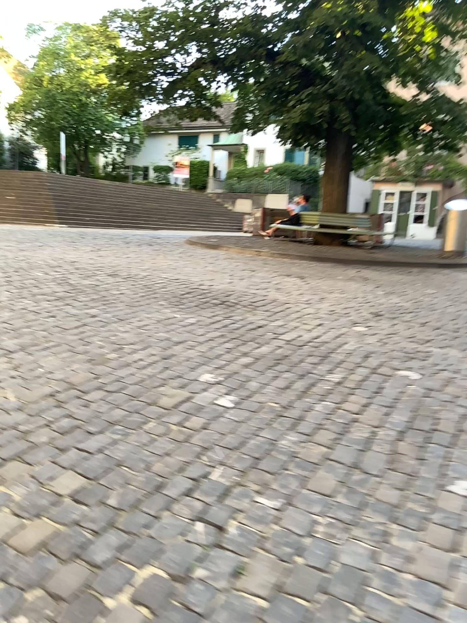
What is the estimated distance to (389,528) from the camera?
6.54 feet

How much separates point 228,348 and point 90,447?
5.77 feet

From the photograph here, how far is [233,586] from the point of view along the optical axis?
1.65m

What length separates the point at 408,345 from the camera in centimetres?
441

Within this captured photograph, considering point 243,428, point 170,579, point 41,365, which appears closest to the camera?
point 170,579

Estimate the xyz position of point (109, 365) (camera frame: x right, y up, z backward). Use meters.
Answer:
(-0.81, -0.40, -3.40)

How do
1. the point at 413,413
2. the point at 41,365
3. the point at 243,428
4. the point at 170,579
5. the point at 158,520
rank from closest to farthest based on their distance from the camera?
the point at 170,579 → the point at 158,520 → the point at 243,428 → the point at 413,413 → the point at 41,365

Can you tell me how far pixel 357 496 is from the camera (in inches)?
86.0

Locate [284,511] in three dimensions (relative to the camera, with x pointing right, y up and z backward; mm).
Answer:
(205, -813, -2043)

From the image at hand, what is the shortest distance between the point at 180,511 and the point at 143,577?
0.35m

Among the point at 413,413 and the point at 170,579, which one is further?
the point at 413,413

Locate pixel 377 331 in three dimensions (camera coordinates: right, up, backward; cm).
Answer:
(133, -24, -477)

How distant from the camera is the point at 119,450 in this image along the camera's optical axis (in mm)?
2373

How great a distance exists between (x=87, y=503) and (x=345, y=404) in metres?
1.69

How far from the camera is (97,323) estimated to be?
4281 mm

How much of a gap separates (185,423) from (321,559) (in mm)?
1098

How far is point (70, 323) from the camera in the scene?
4.23 m

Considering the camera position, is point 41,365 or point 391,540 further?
point 41,365

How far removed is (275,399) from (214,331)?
4.47 feet

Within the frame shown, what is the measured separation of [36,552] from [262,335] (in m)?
2.86

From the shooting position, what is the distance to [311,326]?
4773 mm

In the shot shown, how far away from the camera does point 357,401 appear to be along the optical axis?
317cm
